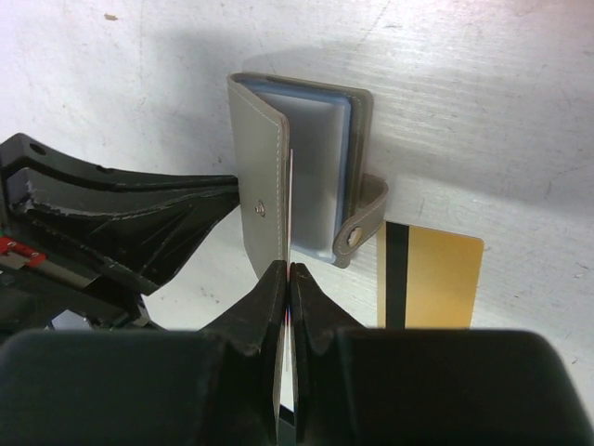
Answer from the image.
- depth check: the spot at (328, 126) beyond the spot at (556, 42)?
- yes
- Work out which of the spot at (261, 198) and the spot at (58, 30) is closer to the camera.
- the spot at (261, 198)
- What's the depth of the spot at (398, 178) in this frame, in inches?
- 7.1 inches
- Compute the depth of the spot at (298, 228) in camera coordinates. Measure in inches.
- 7.6 inches
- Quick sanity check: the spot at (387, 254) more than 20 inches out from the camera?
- no
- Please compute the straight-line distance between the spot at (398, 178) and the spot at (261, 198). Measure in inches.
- 2.7 inches
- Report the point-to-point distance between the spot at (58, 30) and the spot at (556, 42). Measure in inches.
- 12.3 inches
